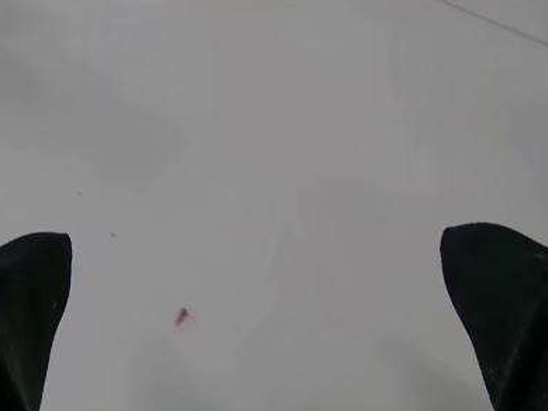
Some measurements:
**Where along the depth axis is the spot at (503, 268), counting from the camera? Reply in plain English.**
86mm.

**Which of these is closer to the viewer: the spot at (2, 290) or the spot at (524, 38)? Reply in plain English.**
Should be the spot at (2, 290).

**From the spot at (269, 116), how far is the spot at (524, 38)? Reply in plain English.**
Best guess: 147mm.

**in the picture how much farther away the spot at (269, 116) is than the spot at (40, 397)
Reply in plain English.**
183mm more distance.

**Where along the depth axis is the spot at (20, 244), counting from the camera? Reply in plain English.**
The depth is 89mm.

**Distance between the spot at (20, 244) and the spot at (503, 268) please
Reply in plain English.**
It's about 76mm.

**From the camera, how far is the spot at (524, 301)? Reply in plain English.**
I'd estimate 79mm.

